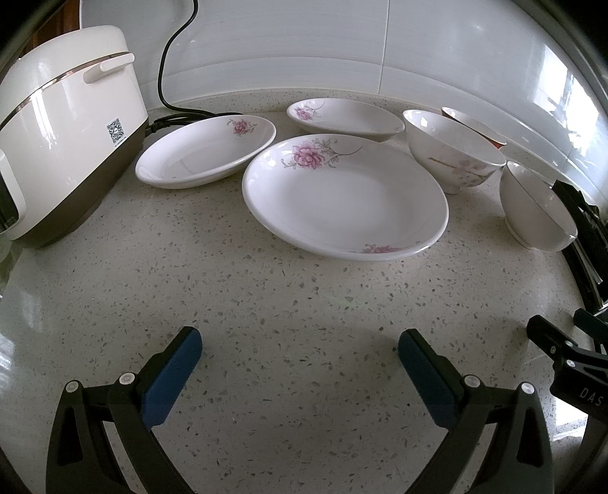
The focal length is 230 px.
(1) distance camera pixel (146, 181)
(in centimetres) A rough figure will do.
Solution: 15 cm
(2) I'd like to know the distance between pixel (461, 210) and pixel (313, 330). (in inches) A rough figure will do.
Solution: 7 in
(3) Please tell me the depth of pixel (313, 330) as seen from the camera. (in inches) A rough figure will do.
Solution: 4 in
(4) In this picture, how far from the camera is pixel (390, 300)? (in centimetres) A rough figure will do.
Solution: 12 cm
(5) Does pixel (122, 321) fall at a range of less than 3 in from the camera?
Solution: nope
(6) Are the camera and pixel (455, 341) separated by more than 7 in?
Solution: nope
